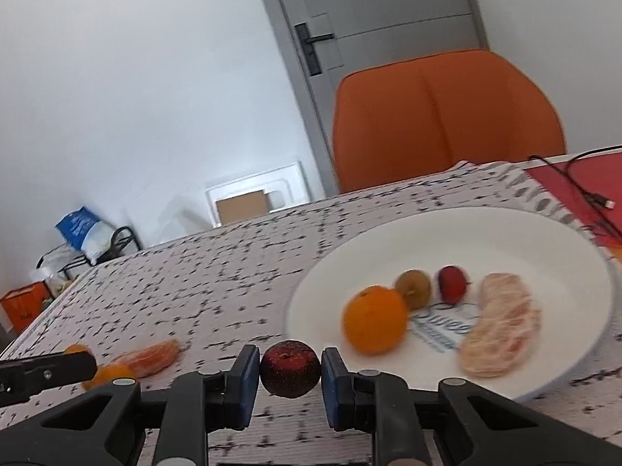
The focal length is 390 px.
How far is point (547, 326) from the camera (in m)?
0.192
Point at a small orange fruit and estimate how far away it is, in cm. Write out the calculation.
Pixel: (376, 316)
Edges: (348, 340), (404, 301)
Size in pixels = √((404 − 348)² + (340 − 301)²) = 68 px
Physical size ≈ 4.1 cm
Depth = focal length × physical size / size in pixels = 390 × 4.1 / 68 = 23.5 cm
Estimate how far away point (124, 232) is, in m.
1.919
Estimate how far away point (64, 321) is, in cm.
45.2
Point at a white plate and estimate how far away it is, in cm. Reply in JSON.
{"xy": [564, 270], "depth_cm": 20.9}
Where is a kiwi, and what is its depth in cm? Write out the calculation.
Pixel: (414, 285)
Edges: (404, 272), (427, 304)
Size in pixels = √((427 − 404)² + (304 − 272)²) = 39 px
Physical size ≈ 2.7 cm
Depth = focal length × physical size / size in pixels = 390 × 2.7 / 39 = 27.0 cm
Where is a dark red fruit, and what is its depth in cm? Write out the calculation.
Pixel: (288, 365)
Edges: (290, 340), (290, 398)
Size in pixels = 398 − 340 = 58 px
Physical size ≈ 2.0 cm
Depth = focal length × physical size / size in pixels = 390 × 2.0 / 58 = 13.4 cm
